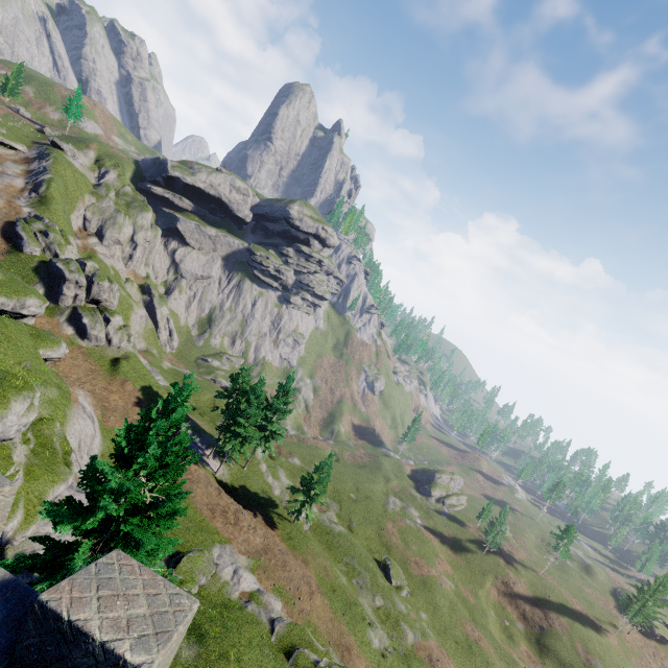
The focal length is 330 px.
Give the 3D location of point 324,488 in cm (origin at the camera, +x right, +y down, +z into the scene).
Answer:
(-117, 1821, 3925)

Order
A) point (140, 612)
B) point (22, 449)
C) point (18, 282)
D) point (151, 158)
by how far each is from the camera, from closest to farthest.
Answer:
1. point (140, 612)
2. point (22, 449)
3. point (18, 282)
4. point (151, 158)

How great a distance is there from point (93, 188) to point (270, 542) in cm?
6986

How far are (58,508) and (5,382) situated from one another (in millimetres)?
10694

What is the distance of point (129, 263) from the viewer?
209ft

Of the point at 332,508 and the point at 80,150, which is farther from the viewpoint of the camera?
the point at 80,150

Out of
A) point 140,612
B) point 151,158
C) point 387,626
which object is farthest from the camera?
point 151,158

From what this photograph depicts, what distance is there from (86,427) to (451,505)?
72.5 meters

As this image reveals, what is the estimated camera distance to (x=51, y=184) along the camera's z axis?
5128 centimetres

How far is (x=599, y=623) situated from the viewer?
6038 cm

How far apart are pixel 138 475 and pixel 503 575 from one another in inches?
2875

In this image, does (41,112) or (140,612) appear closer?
(140,612)

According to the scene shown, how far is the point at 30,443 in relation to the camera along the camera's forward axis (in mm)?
20031

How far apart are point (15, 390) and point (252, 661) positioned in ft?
66.1

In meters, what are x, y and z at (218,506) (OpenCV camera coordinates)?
(-11.91, 17.84, 34.50)

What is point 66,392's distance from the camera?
87.6ft

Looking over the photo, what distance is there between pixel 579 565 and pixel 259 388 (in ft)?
292

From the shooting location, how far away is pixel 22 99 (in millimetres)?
76875

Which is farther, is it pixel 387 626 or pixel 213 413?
pixel 213 413

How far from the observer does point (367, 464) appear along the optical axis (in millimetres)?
74438

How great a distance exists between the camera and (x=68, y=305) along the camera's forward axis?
4069 centimetres

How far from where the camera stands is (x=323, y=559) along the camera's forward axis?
3772cm

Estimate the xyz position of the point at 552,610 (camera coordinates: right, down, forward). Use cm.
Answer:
(3785, 4779, 5781)
